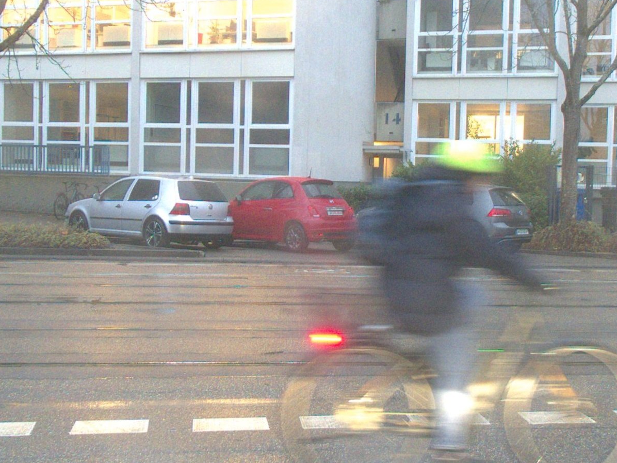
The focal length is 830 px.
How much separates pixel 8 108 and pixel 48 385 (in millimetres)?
24696

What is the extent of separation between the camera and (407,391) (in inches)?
157

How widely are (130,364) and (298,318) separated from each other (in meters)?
2.99

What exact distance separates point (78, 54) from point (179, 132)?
13.5 feet

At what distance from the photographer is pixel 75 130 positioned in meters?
32.0

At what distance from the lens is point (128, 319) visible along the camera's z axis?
8.53 metres

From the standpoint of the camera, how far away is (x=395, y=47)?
34.5 meters

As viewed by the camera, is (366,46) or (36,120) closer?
(36,120)

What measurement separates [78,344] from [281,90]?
22.3 m

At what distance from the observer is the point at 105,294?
33.2 feet

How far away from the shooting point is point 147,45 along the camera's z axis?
26465 millimetres

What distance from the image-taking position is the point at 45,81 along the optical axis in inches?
1093

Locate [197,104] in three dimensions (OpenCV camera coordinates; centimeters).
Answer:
(-345, -378, 2595)

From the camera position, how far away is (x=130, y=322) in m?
8.19

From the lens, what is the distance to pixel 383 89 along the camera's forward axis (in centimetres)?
3554

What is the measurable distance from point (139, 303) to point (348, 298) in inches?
240

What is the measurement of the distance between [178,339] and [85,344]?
2.65 feet

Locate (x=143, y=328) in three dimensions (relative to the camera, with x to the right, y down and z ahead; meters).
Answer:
(-1.57, 0.88, 8.03)

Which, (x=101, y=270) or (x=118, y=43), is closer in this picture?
(x=101, y=270)

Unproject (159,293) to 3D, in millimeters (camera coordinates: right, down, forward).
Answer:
(-1838, 726, 10373)

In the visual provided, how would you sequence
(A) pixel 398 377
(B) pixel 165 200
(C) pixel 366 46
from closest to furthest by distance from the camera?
(A) pixel 398 377
(B) pixel 165 200
(C) pixel 366 46

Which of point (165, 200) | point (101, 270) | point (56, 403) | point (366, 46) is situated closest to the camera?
point (56, 403)

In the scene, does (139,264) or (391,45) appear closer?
(139,264)
